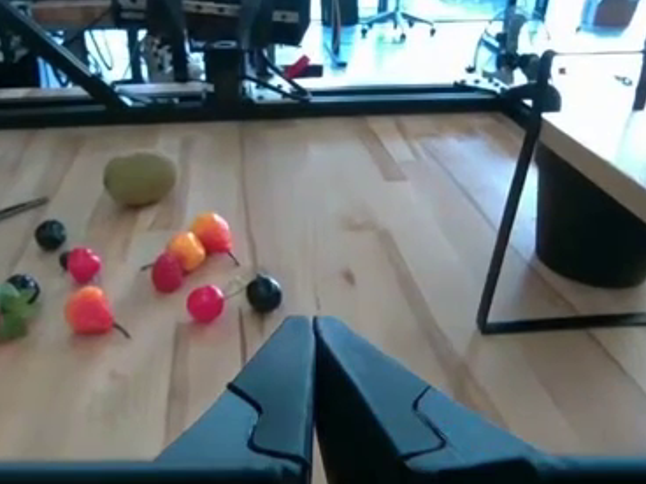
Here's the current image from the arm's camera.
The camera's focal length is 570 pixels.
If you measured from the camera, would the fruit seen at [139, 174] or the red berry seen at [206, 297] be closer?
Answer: The red berry
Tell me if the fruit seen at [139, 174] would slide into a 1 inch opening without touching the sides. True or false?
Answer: False
